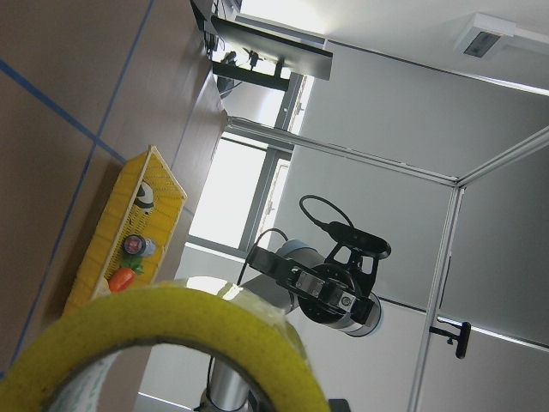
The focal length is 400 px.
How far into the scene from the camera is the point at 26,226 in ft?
1.90

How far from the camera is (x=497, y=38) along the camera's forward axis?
233.7cm

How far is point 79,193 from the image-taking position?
0.69 m

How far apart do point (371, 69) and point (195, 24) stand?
2.29 m

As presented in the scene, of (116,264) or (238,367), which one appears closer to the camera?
(238,367)

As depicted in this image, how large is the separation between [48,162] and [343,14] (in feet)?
8.24

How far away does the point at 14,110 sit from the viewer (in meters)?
0.49

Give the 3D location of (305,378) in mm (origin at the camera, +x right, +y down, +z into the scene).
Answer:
(8, 42, 98)

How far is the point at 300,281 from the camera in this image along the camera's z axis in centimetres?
42.9

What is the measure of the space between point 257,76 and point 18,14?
829mm

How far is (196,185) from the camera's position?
138.3 centimetres

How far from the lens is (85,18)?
57.2 cm

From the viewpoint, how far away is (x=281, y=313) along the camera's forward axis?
12.5 centimetres

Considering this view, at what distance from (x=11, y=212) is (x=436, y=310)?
128.0 cm

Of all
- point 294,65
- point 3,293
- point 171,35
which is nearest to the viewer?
point 3,293

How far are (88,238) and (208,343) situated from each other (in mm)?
744

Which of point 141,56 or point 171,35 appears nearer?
point 141,56

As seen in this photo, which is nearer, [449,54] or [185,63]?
[185,63]

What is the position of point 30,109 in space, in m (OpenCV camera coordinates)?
(-0.320, -0.129, 0.520)

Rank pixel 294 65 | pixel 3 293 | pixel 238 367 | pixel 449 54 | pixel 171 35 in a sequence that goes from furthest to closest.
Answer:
pixel 449 54 → pixel 294 65 → pixel 171 35 → pixel 3 293 → pixel 238 367

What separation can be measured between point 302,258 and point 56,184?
40.8 cm

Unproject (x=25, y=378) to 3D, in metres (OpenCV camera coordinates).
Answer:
(-0.062, 0.043, 0.099)

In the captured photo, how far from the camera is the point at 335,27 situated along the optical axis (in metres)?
2.81
